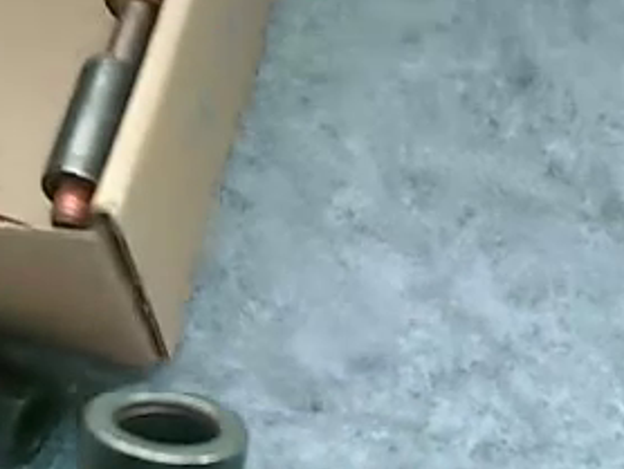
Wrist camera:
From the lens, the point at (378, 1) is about 26.5 centimeters away.
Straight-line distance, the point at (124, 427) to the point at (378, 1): 18.1 centimeters.
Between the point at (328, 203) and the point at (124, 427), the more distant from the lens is the point at (328, 203).
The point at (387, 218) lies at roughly 22.8 centimeters from the camera.
